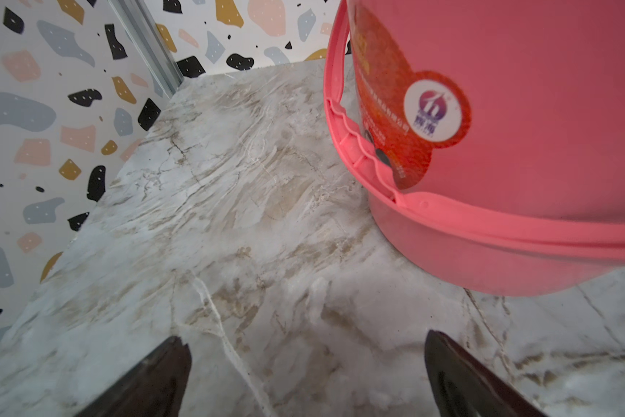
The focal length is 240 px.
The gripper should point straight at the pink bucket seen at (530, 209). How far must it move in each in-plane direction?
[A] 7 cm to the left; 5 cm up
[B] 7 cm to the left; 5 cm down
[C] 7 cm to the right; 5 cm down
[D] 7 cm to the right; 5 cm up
[D] 7 cm to the right; 5 cm up
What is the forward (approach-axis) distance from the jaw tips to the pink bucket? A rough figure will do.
1 cm
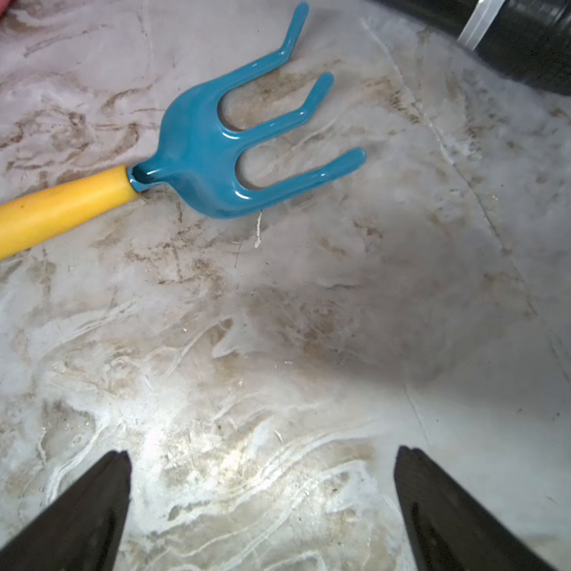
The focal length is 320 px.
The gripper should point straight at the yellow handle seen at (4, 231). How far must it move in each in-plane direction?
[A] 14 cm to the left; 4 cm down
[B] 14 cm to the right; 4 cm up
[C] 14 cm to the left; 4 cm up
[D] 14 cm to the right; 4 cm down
[C] 14 cm to the left; 4 cm up
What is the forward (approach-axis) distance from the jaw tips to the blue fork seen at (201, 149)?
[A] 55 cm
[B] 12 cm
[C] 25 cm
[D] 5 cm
[B] 12 cm
